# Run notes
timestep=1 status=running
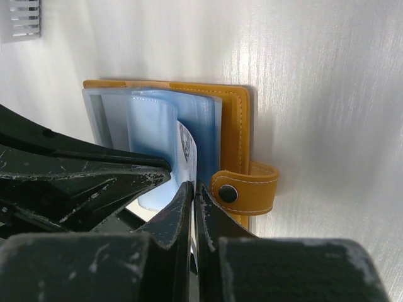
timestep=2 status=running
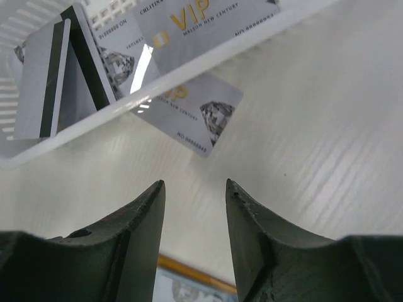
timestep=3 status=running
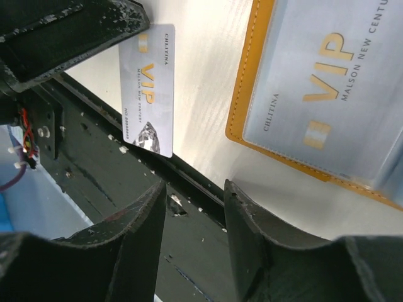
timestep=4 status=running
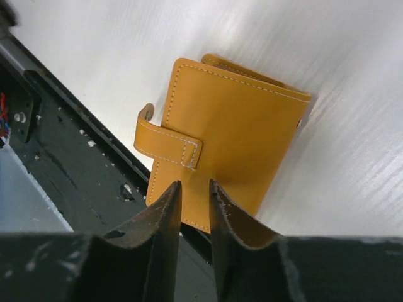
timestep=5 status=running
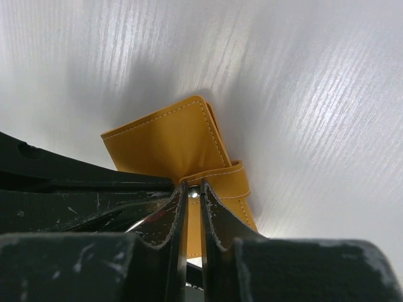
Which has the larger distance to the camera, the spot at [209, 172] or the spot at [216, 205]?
the spot at [209, 172]
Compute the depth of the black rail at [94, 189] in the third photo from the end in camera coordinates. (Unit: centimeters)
about 24.4 cm
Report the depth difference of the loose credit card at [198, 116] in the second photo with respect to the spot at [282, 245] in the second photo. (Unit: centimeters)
about 12.0 cm
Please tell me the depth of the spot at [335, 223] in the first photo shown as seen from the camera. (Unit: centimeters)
about 11.7 cm
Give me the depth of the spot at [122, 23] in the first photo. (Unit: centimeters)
about 16.8 cm
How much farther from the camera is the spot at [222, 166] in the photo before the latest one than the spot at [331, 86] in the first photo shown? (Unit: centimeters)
4.7 cm
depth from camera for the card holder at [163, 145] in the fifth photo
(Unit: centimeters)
about 14.5 cm
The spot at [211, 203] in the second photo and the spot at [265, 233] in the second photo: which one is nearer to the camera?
the spot at [265, 233] in the second photo
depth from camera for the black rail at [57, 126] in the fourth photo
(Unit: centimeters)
about 27.7 cm
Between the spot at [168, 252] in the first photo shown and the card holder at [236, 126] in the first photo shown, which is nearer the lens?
the spot at [168, 252] in the first photo shown
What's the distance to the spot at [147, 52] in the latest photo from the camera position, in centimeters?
about 13.9 cm
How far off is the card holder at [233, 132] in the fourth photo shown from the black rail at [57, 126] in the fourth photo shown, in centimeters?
about 23.0 cm
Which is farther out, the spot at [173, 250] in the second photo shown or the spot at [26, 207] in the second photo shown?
the spot at [26, 207] in the second photo shown
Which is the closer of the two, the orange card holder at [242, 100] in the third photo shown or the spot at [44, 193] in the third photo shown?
the orange card holder at [242, 100] in the third photo shown
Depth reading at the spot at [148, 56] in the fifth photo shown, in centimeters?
about 14.0 cm
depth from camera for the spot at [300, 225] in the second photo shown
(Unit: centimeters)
about 17.0 cm
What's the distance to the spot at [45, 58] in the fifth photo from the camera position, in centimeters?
about 15.6 cm
